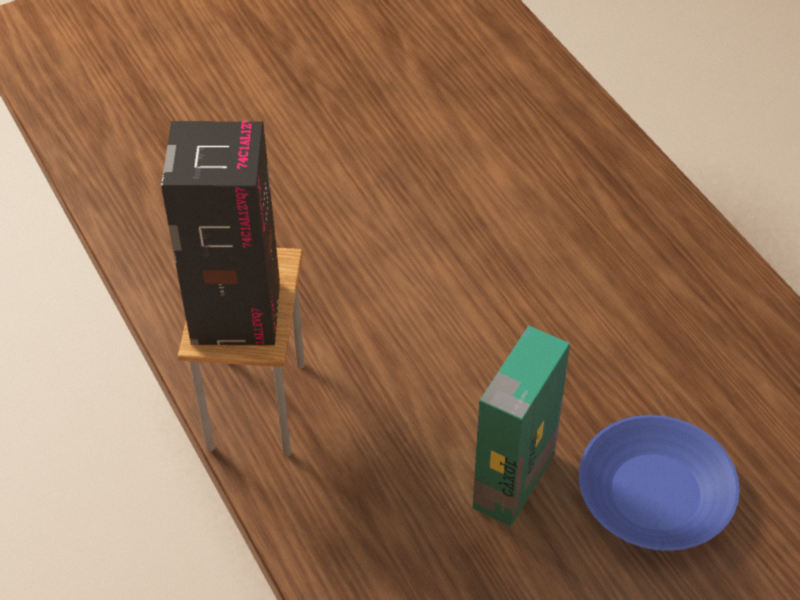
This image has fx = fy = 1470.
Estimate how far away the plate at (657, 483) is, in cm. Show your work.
Real span ≈ 14.6 cm
Opposite edges: (579, 483), (738, 483)
Span in the image = 738 - 579 = 159 px
Distance = focal length × real span / span in the image = 1470 × 14.6 / 159 = 135.0 cm
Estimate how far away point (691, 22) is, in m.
2.755
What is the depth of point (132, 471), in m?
2.125
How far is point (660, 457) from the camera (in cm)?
138.5
